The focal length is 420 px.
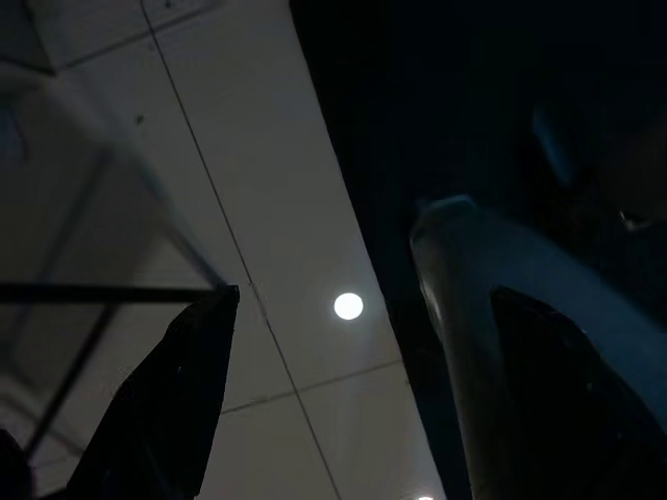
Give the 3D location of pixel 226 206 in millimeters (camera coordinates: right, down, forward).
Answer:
(-163, -67, 635)

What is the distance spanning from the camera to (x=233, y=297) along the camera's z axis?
0.354ft

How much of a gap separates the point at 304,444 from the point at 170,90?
0.61 metres

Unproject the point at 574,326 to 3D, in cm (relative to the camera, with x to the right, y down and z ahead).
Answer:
(4.9, 1.5, 8.4)

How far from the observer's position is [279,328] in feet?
2.20

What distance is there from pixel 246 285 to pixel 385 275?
0.709 feet

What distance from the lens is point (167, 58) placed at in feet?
1.99

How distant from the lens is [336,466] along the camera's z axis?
714 millimetres

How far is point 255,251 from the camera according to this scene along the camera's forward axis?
0.65 m

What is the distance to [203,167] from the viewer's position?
631 mm

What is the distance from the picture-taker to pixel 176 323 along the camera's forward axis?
86 mm

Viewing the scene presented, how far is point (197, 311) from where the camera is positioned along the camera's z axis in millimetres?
89

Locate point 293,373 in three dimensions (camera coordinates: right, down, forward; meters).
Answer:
(-0.066, 0.201, 0.685)

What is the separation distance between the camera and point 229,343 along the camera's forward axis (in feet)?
0.34

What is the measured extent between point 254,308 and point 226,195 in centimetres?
18.2
